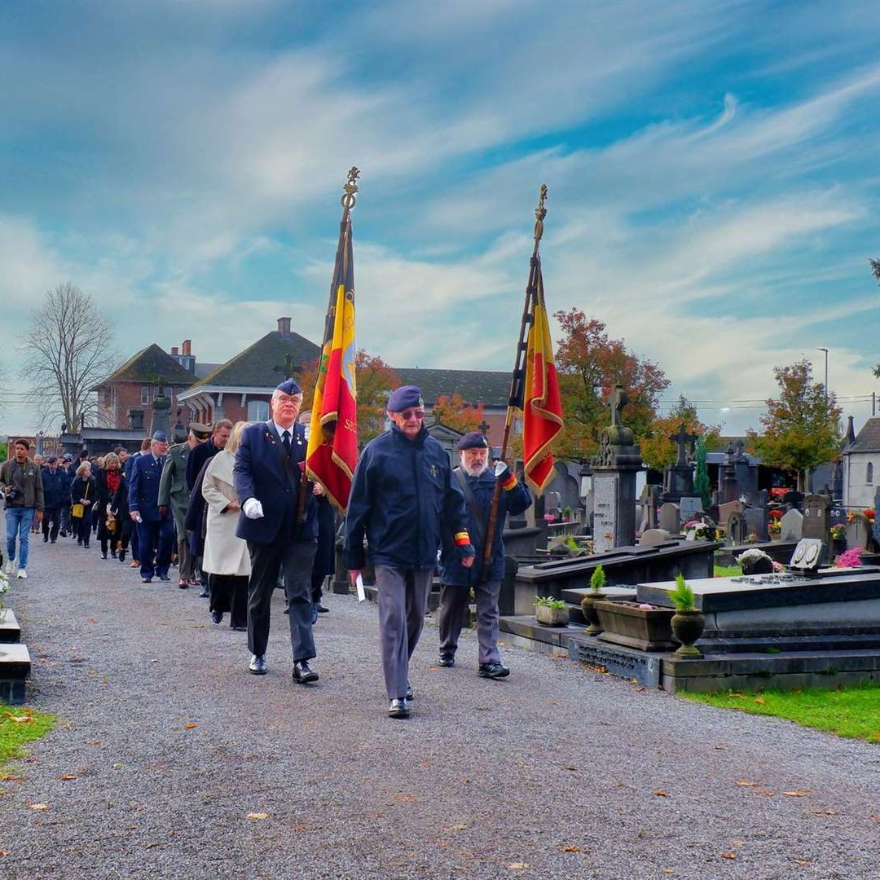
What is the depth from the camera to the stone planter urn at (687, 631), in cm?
895.3
